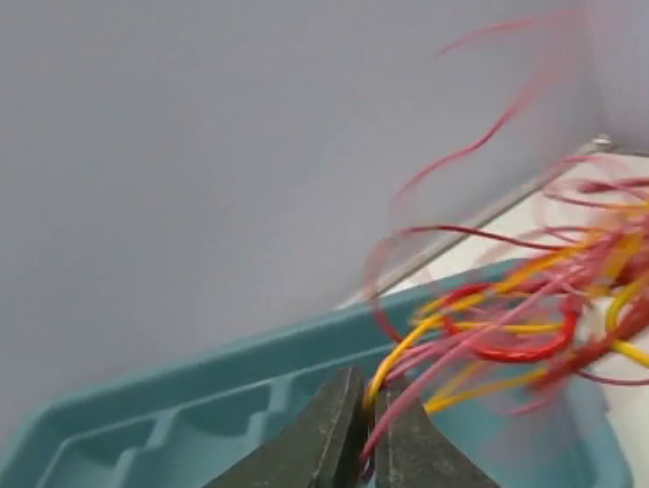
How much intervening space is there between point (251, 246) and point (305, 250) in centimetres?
6.7

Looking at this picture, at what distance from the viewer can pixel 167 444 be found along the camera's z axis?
63.3 cm

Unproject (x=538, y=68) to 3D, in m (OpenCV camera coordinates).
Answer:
(0.290, -0.238, 0.934)

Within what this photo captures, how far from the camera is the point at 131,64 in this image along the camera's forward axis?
691mm

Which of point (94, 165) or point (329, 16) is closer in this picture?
point (94, 165)

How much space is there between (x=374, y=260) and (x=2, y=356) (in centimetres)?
42.2

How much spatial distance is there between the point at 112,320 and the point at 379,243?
32.8cm

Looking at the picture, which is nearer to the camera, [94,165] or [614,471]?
[614,471]

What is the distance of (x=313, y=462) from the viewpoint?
0.313ft

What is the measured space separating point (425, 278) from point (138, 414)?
0.36 meters

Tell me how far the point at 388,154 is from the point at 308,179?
0.11 m

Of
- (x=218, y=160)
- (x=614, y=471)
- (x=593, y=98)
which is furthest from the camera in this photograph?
(x=593, y=98)

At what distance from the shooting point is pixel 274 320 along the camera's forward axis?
82.1 cm

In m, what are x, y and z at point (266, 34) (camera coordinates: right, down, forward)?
(-0.058, -0.215, 0.748)

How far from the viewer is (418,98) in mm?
852

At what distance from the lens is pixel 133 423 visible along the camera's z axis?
68.0 centimetres

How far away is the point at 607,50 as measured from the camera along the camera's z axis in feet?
3.09

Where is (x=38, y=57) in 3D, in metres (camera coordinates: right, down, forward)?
(-0.250, -0.163, 0.653)

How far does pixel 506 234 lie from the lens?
852 mm

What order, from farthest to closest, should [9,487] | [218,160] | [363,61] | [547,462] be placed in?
1. [363,61]
2. [218,160]
3. [9,487]
4. [547,462]

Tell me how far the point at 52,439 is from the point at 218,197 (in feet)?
0.96

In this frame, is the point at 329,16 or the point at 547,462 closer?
the point at 547,462

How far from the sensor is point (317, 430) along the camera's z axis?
10.9 centimetres
